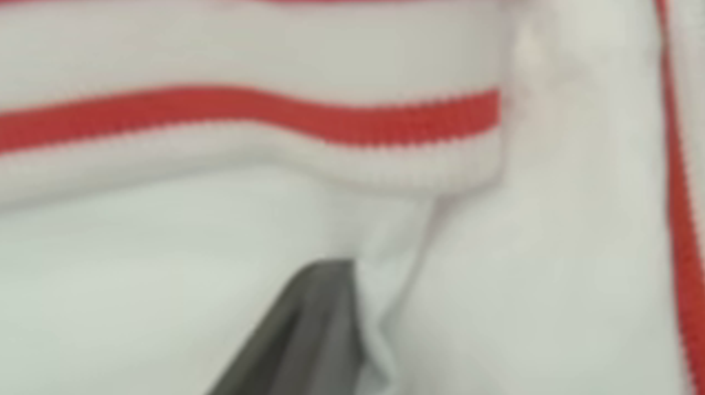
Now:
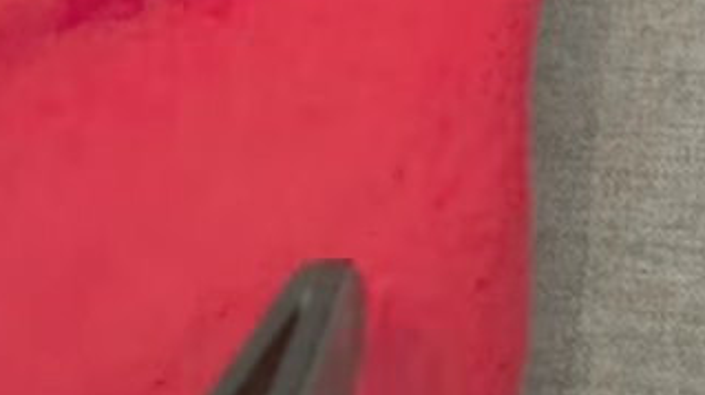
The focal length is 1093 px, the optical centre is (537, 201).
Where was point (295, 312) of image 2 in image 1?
on the gripper
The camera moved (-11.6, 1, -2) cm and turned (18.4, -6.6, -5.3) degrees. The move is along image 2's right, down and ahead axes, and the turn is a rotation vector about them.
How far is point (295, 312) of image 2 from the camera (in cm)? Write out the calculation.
In image 1: it moves with the camera, so can't triangulate
Depth ≈ 9.6 cm
